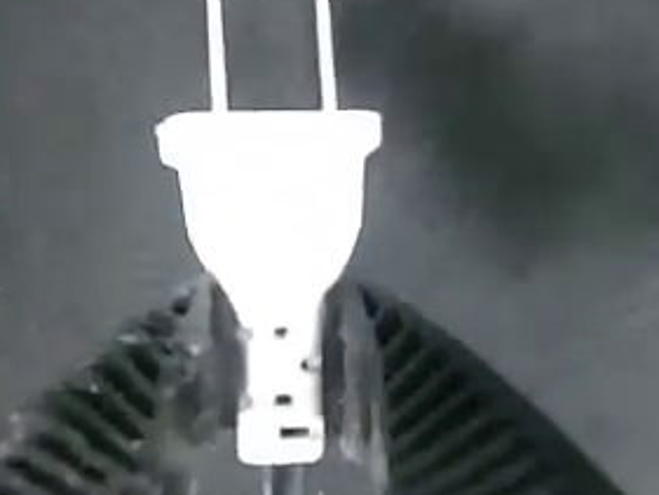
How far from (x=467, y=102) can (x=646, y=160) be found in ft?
0.09

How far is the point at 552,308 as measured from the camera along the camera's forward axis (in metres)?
0.17

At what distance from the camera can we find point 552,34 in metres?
0.14

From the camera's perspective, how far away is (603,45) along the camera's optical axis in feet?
0.46

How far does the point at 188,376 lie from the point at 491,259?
2.65 inches

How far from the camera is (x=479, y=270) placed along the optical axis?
0.553 feet

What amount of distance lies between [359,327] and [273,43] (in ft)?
0.14

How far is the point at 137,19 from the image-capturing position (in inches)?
5.70

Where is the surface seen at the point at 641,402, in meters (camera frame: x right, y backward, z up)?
(0.053, -0.185, -0.026)

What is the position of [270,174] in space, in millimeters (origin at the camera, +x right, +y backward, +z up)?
(-6, -114, 8)

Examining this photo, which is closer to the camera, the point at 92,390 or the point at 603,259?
the point at 92,390

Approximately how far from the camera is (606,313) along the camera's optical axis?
172 millimetres

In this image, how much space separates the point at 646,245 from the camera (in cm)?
16.2

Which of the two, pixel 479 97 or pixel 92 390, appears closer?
pixel 92 390

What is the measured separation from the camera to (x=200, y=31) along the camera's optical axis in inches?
5.70

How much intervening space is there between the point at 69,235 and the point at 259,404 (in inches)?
2.27

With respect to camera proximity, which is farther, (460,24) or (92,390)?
(460,24)
